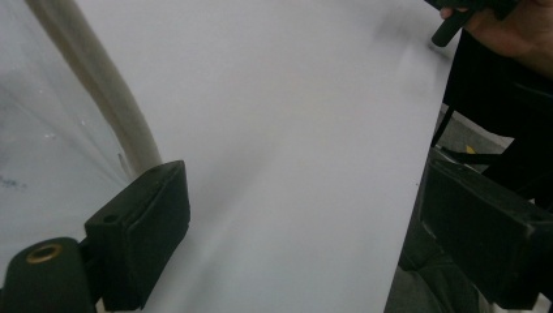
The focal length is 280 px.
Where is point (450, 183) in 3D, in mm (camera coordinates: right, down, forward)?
(51, 8, 82)

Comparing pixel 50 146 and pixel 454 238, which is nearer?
pixel 454 238

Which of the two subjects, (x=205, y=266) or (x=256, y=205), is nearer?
(x=205, y=266)

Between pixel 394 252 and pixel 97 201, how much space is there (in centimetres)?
20.5

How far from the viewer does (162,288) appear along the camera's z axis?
0.500 ft

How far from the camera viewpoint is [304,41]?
0.319 meters

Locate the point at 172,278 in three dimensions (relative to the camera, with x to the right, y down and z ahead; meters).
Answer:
(-0.058, 0.068, 0.157)

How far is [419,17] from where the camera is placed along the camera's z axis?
45.5 cm

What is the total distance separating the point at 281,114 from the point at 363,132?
3.30 inches

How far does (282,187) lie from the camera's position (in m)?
0.211

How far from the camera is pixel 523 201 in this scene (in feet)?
0.229

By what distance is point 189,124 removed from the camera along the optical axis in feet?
0.699

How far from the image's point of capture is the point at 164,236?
7.1 cm

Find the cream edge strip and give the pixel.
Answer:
(98, 85)

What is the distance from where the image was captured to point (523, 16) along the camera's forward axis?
330mm

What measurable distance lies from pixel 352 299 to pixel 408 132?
0.185 m

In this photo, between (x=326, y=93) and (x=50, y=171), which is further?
(x=326, y=93)

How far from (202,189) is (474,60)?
0.493m
